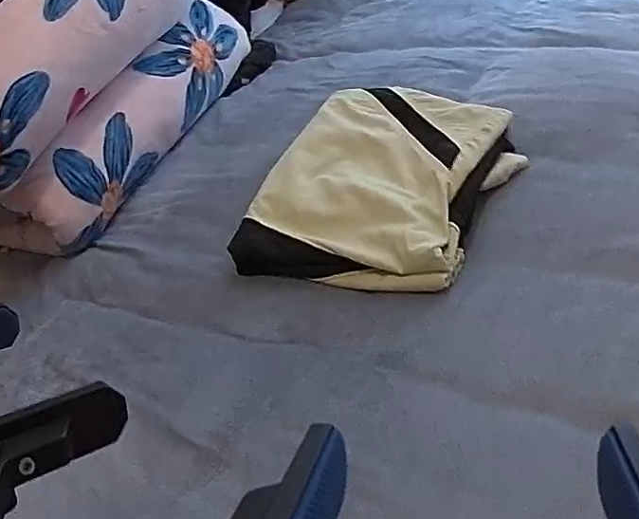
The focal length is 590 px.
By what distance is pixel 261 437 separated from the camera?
480mm

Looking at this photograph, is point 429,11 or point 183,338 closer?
point 183,338

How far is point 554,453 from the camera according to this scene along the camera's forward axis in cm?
38.1

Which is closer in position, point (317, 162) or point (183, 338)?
point (183, 338)

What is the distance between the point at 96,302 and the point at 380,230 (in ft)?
1.301

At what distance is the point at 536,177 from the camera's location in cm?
62.7

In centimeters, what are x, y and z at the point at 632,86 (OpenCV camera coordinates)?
(42.3, -25.0, 70.1)

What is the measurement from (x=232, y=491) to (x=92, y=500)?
146 mm

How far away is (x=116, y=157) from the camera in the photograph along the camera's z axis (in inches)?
34.28

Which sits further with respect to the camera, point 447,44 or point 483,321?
point 447,44

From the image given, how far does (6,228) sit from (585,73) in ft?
3.236

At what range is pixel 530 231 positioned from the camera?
568 mm

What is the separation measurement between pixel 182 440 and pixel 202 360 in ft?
0.324

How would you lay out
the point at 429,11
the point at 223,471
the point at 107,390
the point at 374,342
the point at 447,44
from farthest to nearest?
the point at 429,11 > the point at 447,44 > the point at 374,342 > the point at 223,471 > the point at 107,390

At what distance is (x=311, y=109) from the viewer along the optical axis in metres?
0.926

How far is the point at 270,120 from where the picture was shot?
3.108 ft

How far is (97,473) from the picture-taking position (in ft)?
1.632

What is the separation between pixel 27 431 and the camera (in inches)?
5.30

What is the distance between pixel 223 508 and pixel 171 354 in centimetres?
20.8

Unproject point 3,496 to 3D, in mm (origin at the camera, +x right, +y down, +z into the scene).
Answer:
(-78, 52, 115)

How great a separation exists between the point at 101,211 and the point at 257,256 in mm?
355

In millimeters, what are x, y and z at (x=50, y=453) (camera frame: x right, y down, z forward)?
(-72, 47, 133)

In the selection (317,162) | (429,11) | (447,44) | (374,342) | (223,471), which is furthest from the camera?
(429,11)
